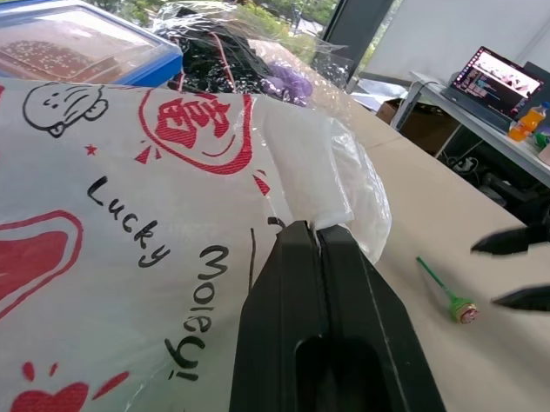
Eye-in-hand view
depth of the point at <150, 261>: 0.11 m
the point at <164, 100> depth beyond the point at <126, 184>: 0.02 m
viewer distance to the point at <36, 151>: 0.13 m
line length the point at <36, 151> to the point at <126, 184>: 0.04 m
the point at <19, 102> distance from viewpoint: 0.14 m
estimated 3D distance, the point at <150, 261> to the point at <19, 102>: 0.10 m
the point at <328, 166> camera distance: 0.12 m
